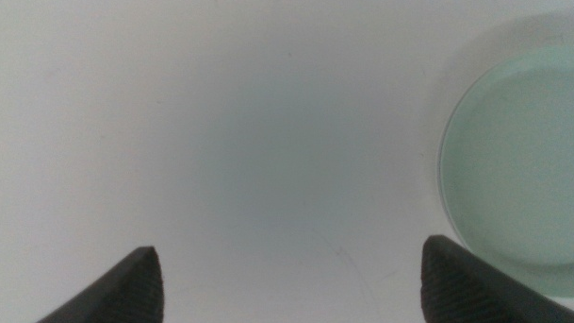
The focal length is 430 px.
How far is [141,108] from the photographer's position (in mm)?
340

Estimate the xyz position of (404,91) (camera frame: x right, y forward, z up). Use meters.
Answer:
(0.094, 0.343, 0.056)

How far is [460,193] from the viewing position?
1.115 feet

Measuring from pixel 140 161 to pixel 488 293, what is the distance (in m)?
0.298

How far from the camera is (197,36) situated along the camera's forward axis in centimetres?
34.2

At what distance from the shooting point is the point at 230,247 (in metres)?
0.337

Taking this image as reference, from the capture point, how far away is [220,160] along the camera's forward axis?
339mm

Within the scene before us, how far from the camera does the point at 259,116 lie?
1.119ft

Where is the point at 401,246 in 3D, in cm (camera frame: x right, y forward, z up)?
(9.0, 33.9, -6.7)

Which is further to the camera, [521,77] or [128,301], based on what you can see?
[521,77]

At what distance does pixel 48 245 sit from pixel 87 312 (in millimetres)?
298

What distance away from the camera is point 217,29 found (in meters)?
0.342

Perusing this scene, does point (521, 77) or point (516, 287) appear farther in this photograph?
point (521, 77)

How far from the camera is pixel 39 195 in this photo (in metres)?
0.338

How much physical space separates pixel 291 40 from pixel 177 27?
0.092 m

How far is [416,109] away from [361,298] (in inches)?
6.16

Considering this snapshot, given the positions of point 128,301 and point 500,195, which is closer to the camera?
point 128,301

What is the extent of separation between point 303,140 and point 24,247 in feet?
0.777

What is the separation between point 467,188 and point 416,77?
96mm

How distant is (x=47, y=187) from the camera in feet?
1.108

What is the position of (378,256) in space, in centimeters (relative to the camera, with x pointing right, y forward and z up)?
(7.2, 33.9, -7.5)
